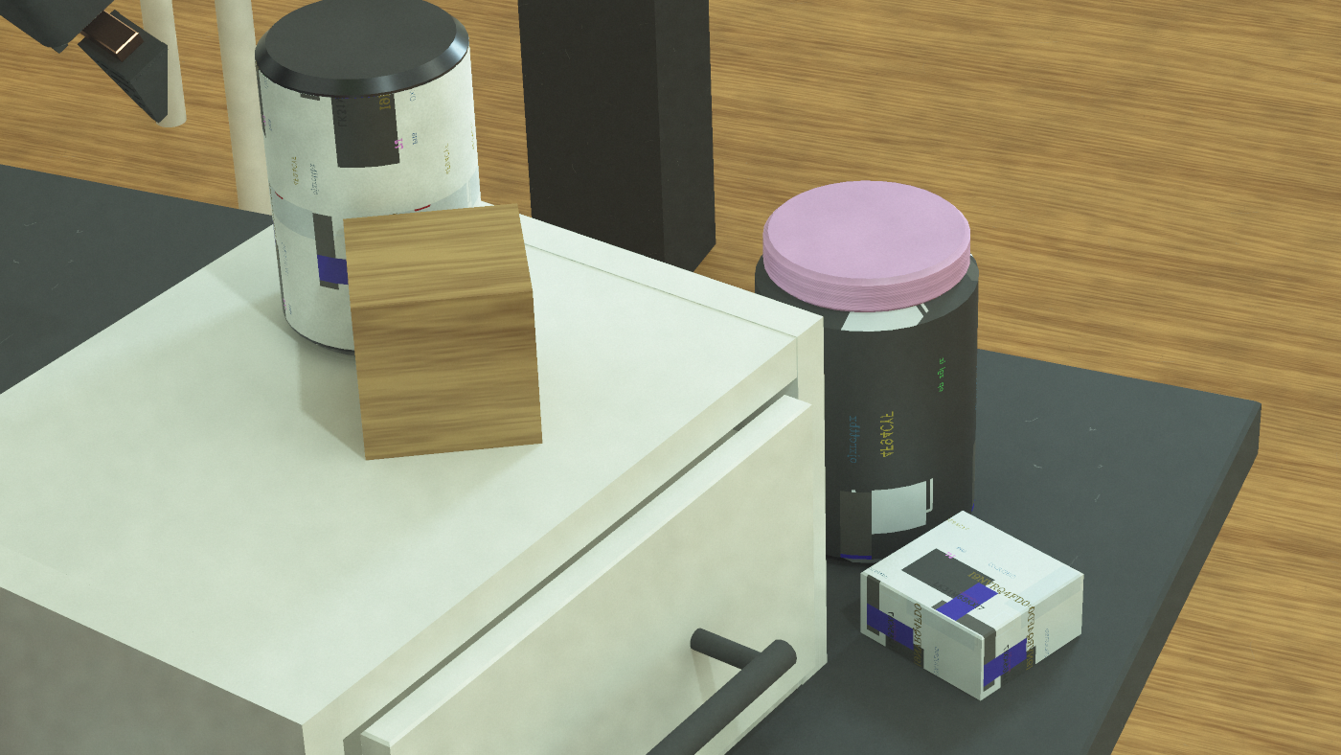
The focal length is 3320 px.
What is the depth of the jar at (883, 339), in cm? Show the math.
Physical size: about 14.1 cm
Opposite edges: (841, 183), (934, 527)
Apparent size = sqrt((934 - 841)^2 + (527 - 183)^2) = 356 px
Depth = focal length * physical size / apparent size = 3320 * 14.1 / 356 = 131.5 cm
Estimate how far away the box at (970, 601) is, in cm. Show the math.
Physical size: about 7.3 cm
Opposite edges: (888, 555), (1054, 650)
Apparent size = sqrt((1054 - 888)^2 + (650 - 555)^2) = 191 px
Depth = focal length * physical size / apparent size = 3320 * 7.3 / 191 = 126.9 cm
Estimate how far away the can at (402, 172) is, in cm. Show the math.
Physical size: about 7.2 cm
Opposite edges: (269, 183), (477, 166)
Apparent size = sqrt((477 - 269)^2 + (183 - 166)^2) = 209 px
Depth = focal length * physical size / apparent size = 3320 * 7.2 / 209 = 114.4 cm
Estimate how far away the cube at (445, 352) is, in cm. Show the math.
Physical size: about 8.4 cm
Opposite edges: (433, 210), (455, 452)
Apparent size = sqrt((455 - 433)^2 + (452 - 210)^2) = 243 px
Depth = focal length * physical size / apparent size = 3320 * 8.4 / 243 = 114.8 cm
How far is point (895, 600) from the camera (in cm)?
125.9
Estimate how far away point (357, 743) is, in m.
1.204
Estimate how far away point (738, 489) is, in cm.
114.9
